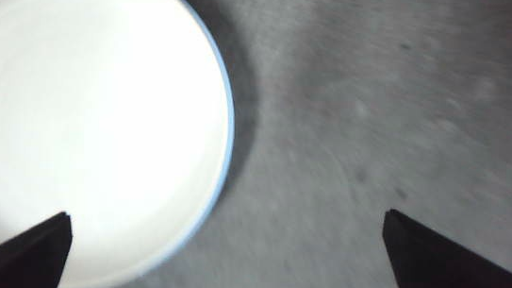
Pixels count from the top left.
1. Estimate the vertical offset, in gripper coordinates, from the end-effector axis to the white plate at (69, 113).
0.021 m down
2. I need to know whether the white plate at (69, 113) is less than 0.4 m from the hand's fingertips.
yes
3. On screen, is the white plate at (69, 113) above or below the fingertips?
above
